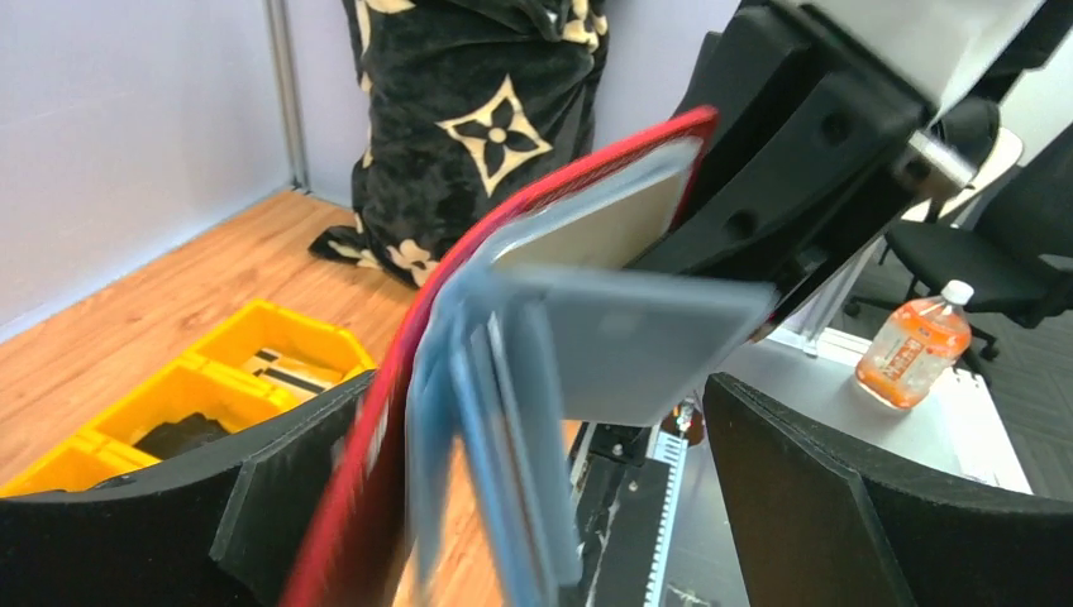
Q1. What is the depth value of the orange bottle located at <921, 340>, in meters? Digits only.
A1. 0.749

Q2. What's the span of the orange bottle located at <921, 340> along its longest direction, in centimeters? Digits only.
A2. 20.2

